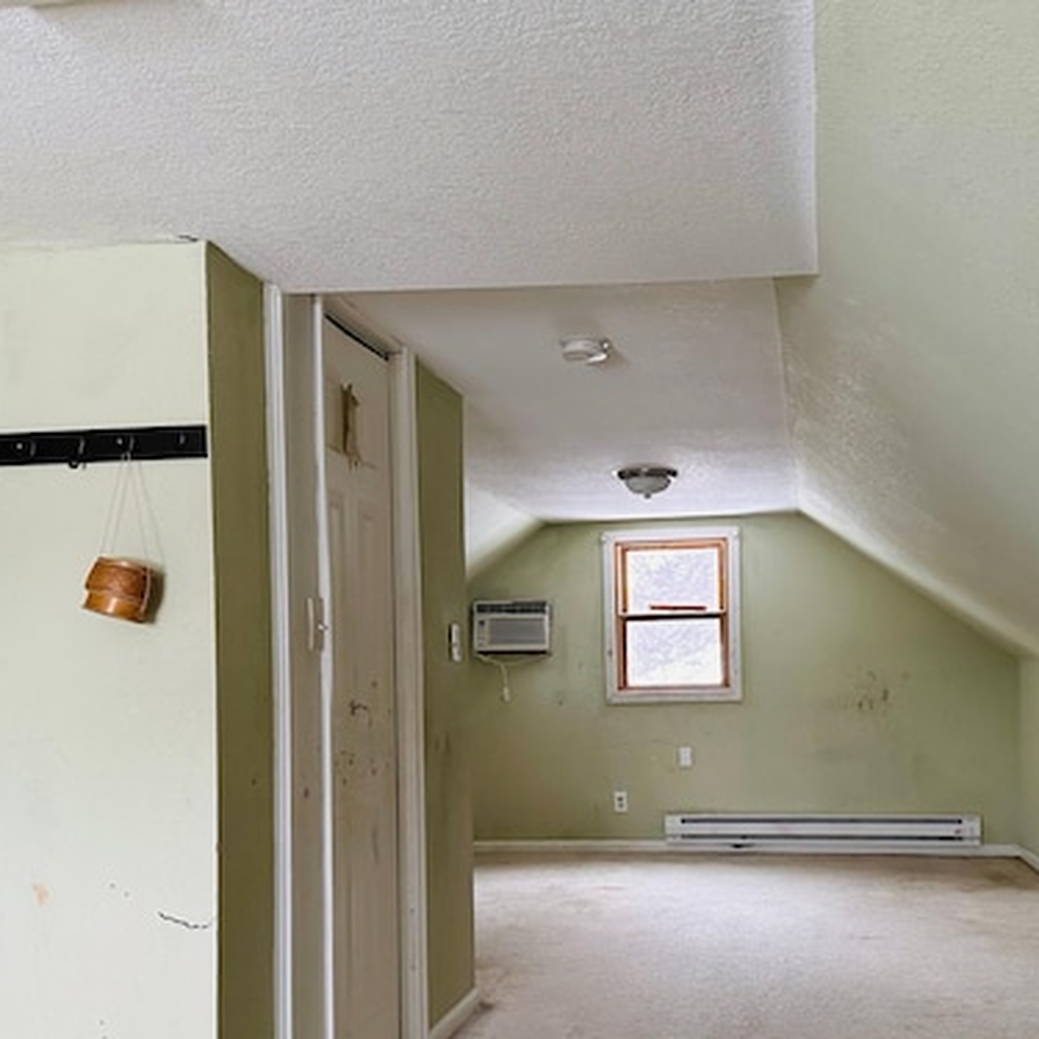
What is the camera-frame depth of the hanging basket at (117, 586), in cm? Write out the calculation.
Edge pixels: (84, 589), (162, 589)
Physical span across the view ~ 14.8 cm
Span in the image = 162 - 84 = 78 px
Focal length ~ 1130 px
Distance = focal length * physical span / span in the image = 1130 * 14.8 / 78 = 214.4 cm
